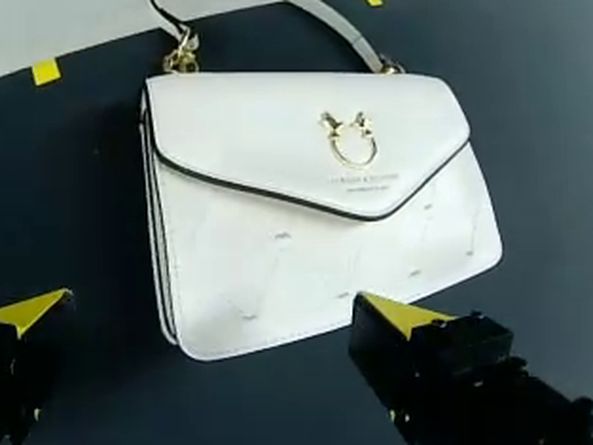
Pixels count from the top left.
The spot at pixel (552, 161) lies at roughly 40.3 centimetres from the camera.
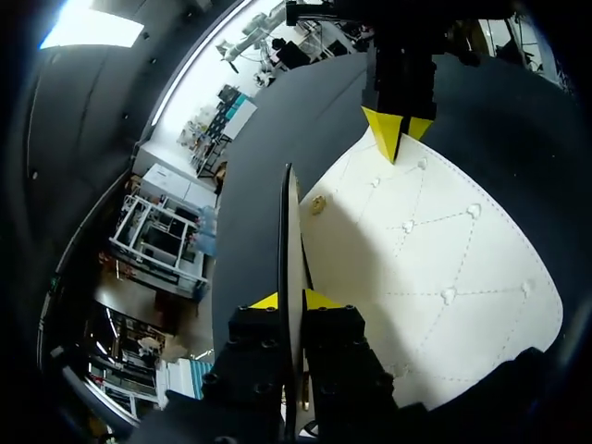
The spot at pixel (145, 198) lies at roughly 381.6 centimetres from the camera.
